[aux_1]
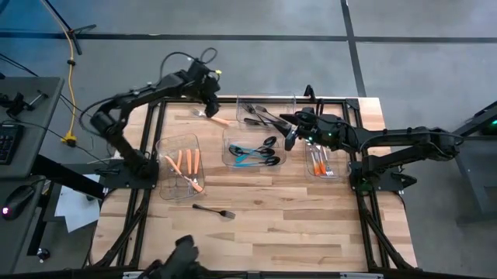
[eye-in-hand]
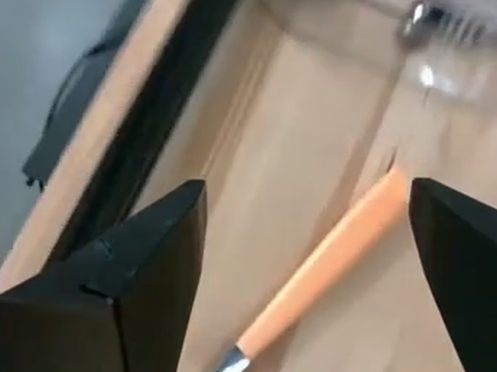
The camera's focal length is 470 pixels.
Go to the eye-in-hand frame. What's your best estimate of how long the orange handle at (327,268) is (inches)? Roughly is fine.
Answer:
4 inches
